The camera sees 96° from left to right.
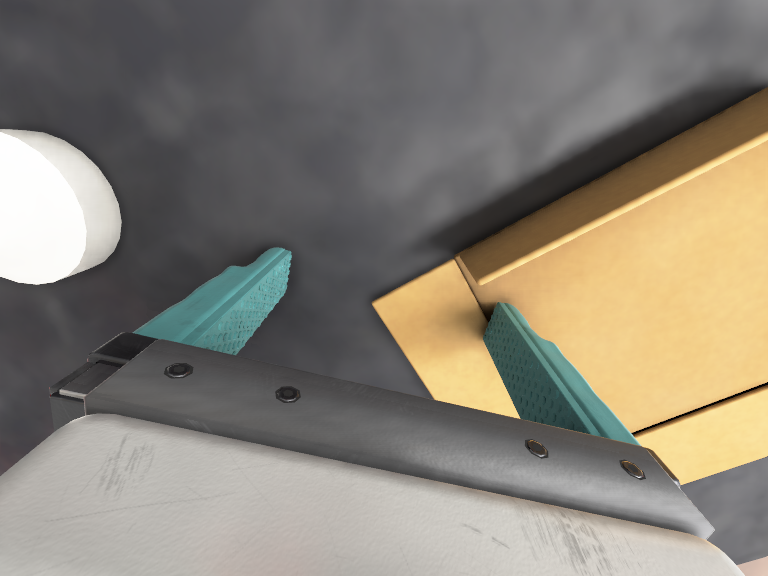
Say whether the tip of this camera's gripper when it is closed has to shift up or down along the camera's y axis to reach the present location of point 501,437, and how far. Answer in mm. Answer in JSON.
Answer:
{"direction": "down", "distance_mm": 25}

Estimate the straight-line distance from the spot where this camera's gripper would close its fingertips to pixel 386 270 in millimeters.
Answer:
14

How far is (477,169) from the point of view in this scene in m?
0.166

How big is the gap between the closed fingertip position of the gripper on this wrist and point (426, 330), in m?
0.028

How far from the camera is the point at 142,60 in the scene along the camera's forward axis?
0.153 metres

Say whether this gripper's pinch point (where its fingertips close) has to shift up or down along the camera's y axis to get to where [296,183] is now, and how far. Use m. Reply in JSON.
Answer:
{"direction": "up", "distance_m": 0.056}

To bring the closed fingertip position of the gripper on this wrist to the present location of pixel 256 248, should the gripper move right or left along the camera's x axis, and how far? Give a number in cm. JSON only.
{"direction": "left", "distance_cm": 7.1}

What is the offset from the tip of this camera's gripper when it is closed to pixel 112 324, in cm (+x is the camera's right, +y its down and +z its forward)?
(-16.2, 1.7, 1.6)

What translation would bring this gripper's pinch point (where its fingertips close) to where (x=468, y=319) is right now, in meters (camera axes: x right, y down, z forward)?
(0.042, 0.012, 0.003)

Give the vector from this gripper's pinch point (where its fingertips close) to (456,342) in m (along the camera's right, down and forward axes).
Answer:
(0.037, 0.026, 0.009)

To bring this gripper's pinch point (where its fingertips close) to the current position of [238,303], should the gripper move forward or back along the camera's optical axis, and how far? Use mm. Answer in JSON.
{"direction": "back", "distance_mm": 68}

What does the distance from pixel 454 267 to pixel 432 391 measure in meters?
0.078

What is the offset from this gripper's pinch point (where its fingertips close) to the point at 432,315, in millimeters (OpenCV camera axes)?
(23, 10, 3)

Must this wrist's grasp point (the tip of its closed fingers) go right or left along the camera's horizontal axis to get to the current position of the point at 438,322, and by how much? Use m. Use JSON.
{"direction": "right", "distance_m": 0.026}

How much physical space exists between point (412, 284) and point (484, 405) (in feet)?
0.296

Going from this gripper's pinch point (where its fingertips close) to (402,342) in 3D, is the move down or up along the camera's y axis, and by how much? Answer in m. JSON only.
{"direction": "down", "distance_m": 0.026}

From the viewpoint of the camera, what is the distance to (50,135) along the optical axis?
16.4 cm

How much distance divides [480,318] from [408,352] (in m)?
0.044

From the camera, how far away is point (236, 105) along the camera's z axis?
159 millimetres

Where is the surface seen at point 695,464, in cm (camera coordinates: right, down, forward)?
(19.7, 11.1, 21.9)
